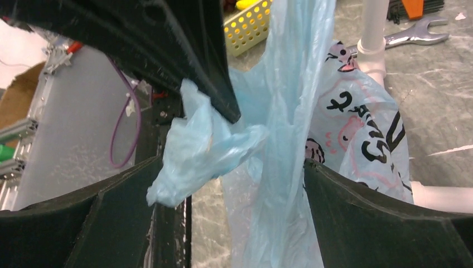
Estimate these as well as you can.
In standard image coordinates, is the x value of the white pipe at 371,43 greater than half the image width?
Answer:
yes
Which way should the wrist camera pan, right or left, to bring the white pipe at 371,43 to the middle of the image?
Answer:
right
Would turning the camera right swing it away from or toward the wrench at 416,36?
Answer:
toward
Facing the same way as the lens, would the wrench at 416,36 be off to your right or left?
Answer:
right
